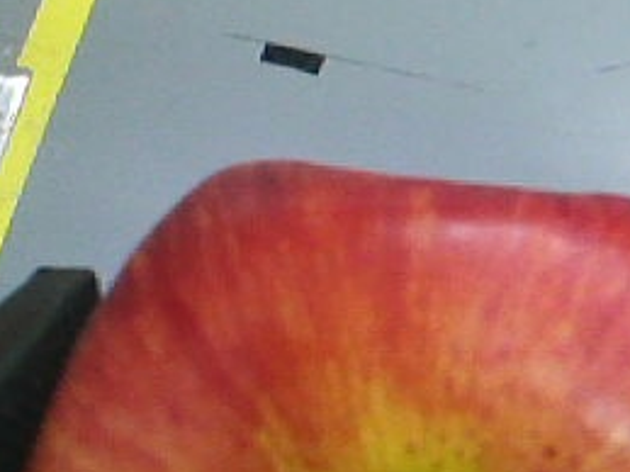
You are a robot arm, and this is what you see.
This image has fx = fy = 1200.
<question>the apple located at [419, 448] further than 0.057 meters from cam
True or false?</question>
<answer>true</answer>
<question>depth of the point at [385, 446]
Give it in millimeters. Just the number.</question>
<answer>101</answer>
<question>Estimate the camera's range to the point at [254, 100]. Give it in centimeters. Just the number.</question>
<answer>119.4</answer>
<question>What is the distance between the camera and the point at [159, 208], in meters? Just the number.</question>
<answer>1.178</answer>
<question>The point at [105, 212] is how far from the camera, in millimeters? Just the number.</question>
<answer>1188</answer>
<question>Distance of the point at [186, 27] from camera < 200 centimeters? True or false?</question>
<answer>true</answer>
